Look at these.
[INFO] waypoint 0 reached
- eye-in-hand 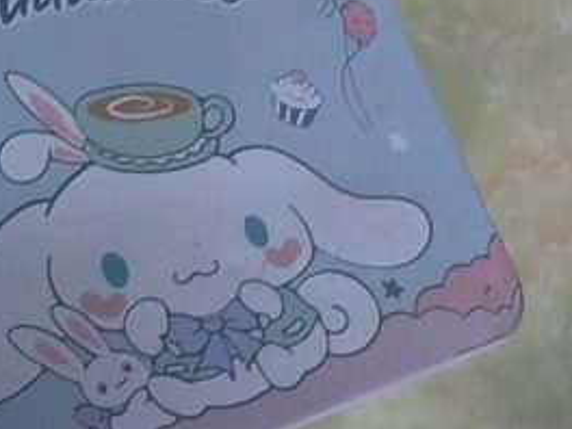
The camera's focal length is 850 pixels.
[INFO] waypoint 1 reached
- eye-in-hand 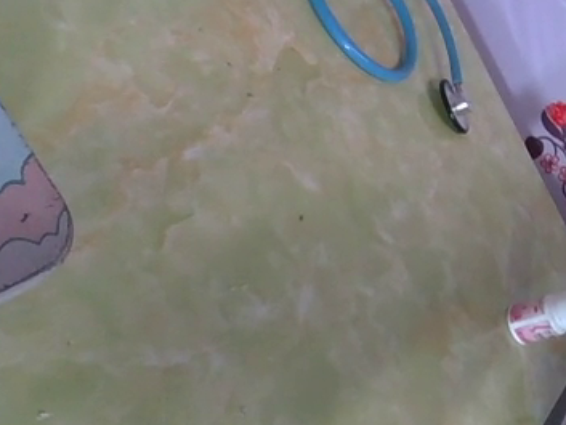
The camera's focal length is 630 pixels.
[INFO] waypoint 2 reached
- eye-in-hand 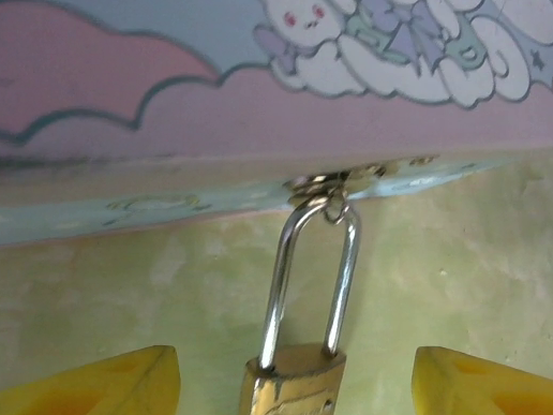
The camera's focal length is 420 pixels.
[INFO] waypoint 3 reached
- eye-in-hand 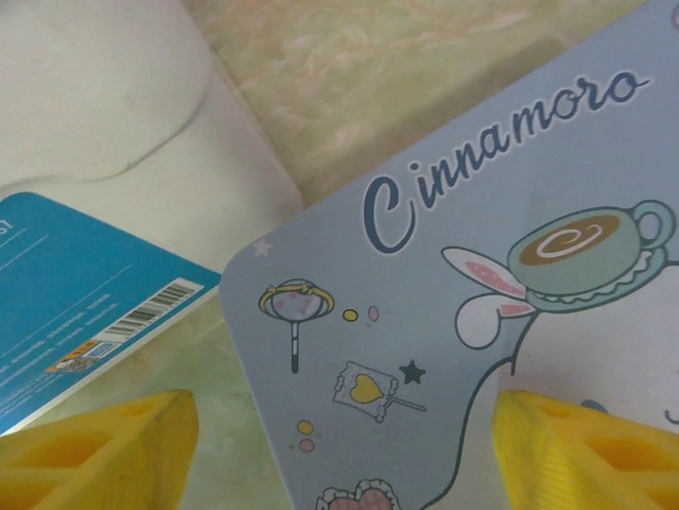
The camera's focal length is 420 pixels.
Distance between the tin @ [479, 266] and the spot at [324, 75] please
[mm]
About 177 mm.
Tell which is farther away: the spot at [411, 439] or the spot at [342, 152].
The spot at [342, 152].
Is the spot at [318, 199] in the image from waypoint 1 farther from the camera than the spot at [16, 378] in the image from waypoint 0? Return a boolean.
True
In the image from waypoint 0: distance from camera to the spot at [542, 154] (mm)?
About 348 mm.
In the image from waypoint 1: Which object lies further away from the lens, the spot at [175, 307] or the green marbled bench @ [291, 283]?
The green marbled bench @ [291, 283].
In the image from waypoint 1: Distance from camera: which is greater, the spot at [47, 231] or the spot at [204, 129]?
The spot at [204, 129].
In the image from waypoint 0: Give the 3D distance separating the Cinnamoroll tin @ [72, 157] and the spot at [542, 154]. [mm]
About 219 mm.
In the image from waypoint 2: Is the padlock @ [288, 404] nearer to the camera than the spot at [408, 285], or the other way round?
The padlock @ [288, 404].
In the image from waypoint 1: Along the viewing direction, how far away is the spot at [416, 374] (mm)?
About 344 mm.
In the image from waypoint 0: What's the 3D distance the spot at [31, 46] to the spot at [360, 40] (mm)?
About 87 mm.
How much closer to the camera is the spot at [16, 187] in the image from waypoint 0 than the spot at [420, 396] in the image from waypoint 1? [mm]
154 mm.
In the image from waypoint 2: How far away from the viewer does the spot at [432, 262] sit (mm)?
About 176 mm.
